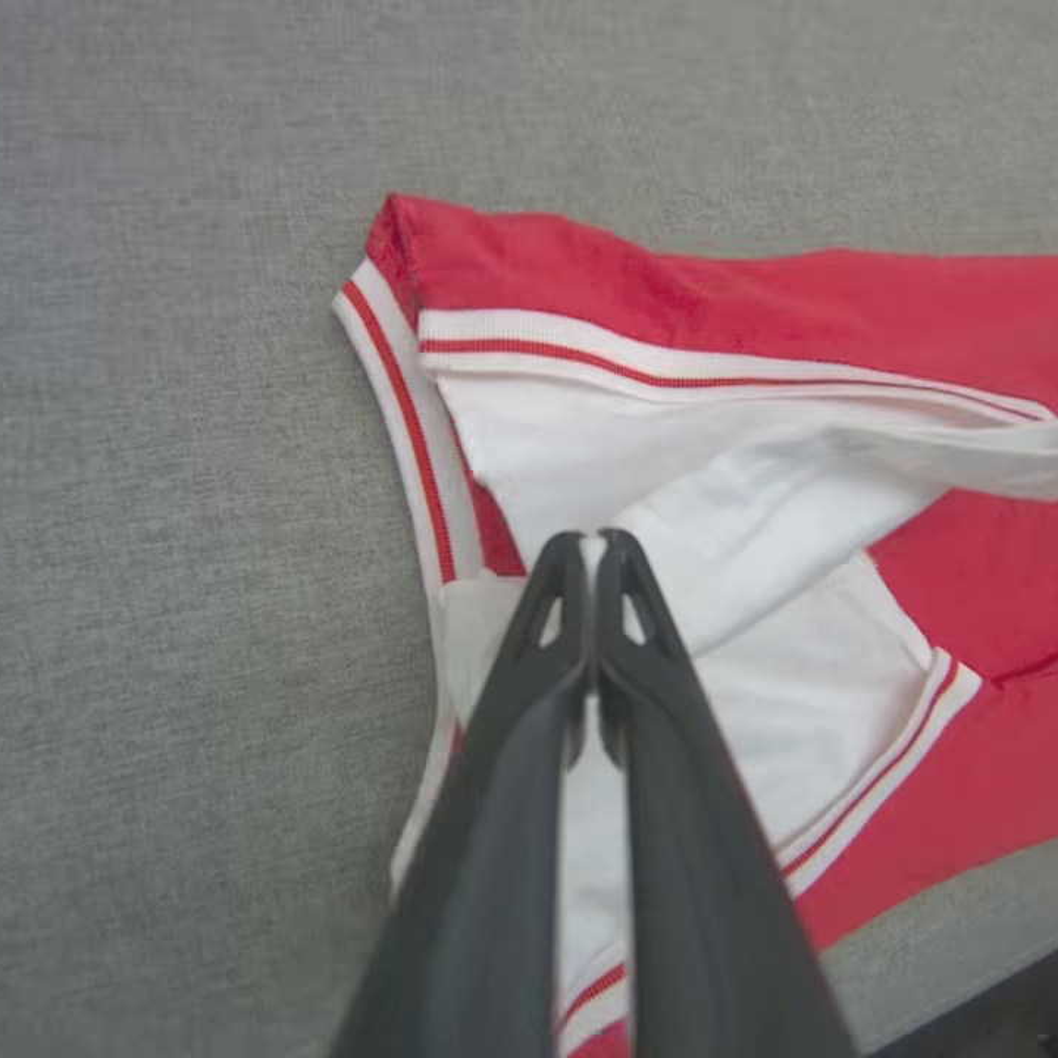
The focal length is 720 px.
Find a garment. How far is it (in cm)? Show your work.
Position in the image: (974, 626)
Edge pixels: (902, 898), (923, 257)
Apparent size = √((923 - 902)² + (898 - 257)²) = 641 px
Physical size ≈ 19.6 cm
Depth = focal length × physical size / apparent size = 720 × 19.6 / 641 = 22.0 cm
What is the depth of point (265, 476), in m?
0.17
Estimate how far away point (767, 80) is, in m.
0.25
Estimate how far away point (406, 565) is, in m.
0.17
